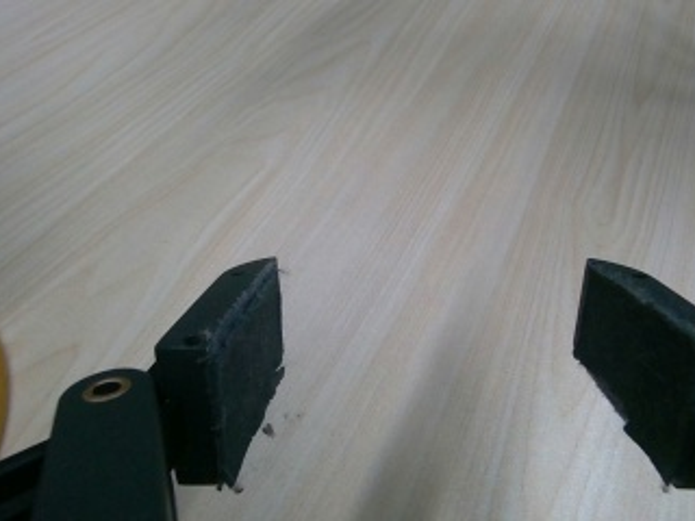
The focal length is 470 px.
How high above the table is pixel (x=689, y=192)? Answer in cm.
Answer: Approximately 0.0 centimetres
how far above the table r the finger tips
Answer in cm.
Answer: Approximately 6.6 centimetres
